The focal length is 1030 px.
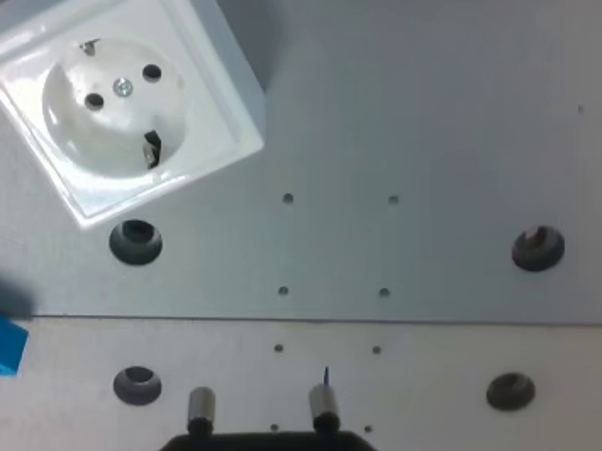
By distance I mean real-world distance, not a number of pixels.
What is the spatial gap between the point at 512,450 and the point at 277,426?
0.091m

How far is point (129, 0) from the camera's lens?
269mm

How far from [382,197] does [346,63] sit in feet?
0.157

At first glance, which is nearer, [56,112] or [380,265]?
[56,112]

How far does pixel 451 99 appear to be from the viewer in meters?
0.338

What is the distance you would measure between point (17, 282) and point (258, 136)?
4.66 inches

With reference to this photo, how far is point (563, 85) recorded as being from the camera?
33.9 centimetres

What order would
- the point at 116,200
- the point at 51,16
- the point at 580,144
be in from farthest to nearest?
1. the point at 580,144
2. the point at 116,200
3. the point at 51,16

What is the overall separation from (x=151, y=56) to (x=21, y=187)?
0.080m

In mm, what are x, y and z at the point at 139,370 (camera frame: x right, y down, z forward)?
(-59, 53, 384)

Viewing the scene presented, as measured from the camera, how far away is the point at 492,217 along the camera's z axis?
0.359m

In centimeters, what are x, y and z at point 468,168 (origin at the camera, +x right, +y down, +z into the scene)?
(5.4, -1.8, 35.0)

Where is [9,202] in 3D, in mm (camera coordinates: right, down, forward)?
(-96, -8, 344)

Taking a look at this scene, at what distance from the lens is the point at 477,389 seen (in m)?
0.391

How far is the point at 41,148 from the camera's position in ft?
0.932

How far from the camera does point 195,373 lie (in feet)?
1.245

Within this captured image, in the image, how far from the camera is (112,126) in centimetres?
30.0

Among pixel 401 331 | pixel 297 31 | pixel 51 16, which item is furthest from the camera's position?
pixel 401 331

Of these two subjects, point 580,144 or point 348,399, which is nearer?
point 580,144

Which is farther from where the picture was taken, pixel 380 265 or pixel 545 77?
pixel 380 265

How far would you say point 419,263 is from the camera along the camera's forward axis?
1.196 ft

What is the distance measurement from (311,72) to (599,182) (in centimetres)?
10.3

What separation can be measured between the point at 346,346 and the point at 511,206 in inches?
2.99
